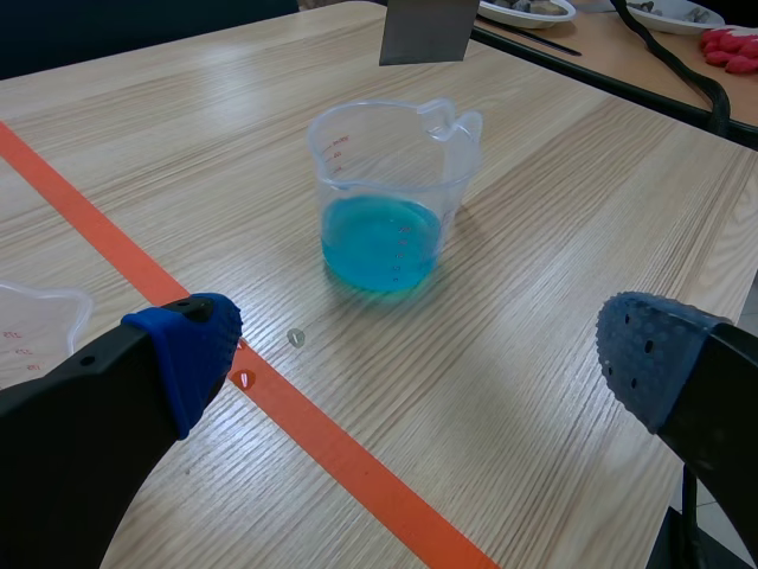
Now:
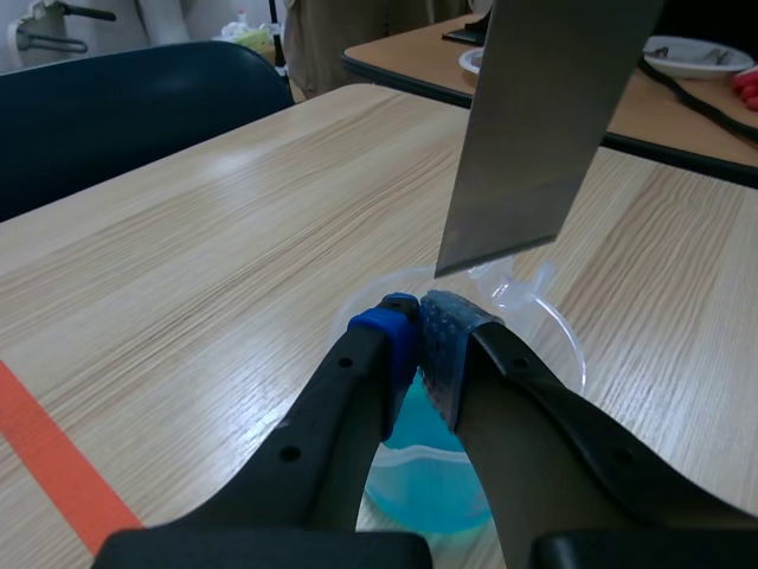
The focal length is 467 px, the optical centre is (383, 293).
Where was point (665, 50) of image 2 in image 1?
[650, 4]
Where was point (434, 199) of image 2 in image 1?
[412, 98]
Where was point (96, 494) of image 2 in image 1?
[129, 250]
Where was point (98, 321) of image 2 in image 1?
[126, 149]
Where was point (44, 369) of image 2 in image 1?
[84, 174]
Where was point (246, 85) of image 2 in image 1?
out of view
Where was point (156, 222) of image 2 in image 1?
[173, 87]
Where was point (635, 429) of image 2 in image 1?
[532, 257]
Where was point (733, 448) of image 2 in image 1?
[599, 275]
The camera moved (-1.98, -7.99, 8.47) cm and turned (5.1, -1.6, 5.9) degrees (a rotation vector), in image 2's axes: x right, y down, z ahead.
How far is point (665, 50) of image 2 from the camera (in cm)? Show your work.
Match in image 1: (650, 4)
Lens distortion: small
Without the rotation = (650, 4) rotated by (-5.1, 1.6, -5.9) degrees = (625, 30)
Shift in x = 625 - 665 = -40 px
Pixels from centre = 625 - 383 = 242 px
Depth = (focal length * move right - pixels from centre * move ahead) / shift = (467 * (-1.98) - 242 * 8.47) / (-40) = (-924.66 - 2049.74) / (-40) = -2974.4 / (-40) = 74.4 cm
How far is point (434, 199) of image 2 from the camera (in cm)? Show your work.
Match in image 1: (412, 98)
Lens distortion: small
Without the rotation = (412, 98) rotated by (-5.1, 1.6, -5.9) degrees = (406, 142)
Shift in y = 142 - 199 = -57 px
Pixels from centre = 142 - 293 = -151 px
Depth = (focal length * move down - pixels from centre * move ahead) / shift = (467 * (-7.99) - (-151) * 8.47) / (-57) = (-3731.33 - (-1278.97)) / (-57) = -2452.36 / (-57) = 43.0 cm
